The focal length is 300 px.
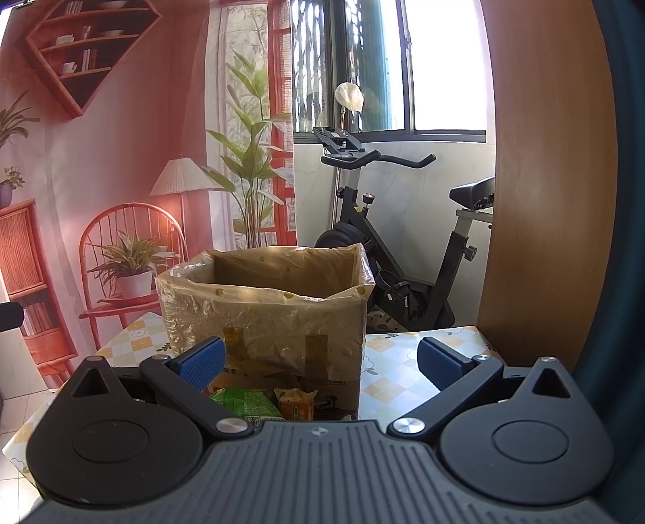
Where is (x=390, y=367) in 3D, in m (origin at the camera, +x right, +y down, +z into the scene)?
(0.135, 0.195, 0.542)

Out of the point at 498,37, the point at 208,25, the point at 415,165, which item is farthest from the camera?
the point at 415,165

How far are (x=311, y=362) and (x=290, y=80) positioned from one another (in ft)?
3.82

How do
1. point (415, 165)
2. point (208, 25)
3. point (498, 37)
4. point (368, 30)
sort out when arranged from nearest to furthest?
point (498, 37), point (208, 25), point (415, 165), point (368, 30)

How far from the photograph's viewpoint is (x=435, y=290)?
110.5 cm

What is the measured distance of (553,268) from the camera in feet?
1.36

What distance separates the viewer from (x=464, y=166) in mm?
1146

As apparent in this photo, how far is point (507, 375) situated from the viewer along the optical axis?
0.249ft

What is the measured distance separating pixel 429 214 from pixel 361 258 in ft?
3.44

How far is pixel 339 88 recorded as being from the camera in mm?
1596

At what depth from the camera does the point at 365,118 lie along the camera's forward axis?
1.72m

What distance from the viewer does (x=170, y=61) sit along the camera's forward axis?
78.0 cm

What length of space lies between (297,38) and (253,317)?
6.308 feet

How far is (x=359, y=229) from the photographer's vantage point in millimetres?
1374

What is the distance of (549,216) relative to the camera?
415mm

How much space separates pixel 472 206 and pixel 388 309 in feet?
1.99

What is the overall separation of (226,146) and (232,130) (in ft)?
0.22

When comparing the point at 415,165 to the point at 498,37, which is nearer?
the point at 498,37

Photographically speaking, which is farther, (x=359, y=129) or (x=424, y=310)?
(x=359, y=129)

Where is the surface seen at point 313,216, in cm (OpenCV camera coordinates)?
(-3.6, -29.0, 176.1)

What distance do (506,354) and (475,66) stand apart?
126.4 cm

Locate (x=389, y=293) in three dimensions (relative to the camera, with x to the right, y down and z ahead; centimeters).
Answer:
(24.4, 9.7, 103.4)

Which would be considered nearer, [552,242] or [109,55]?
[552,242]
